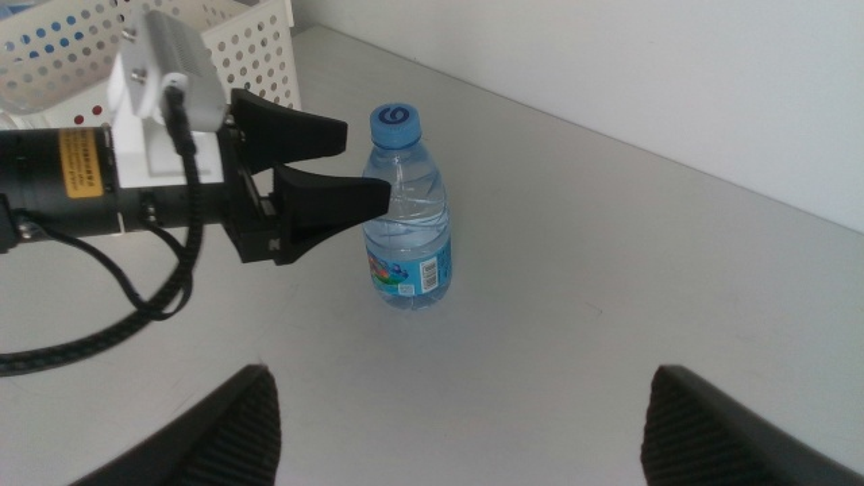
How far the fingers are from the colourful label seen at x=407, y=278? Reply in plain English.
0.330 metres.
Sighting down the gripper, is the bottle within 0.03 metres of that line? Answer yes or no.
no
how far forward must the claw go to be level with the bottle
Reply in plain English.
Estimated 0.297 metres.
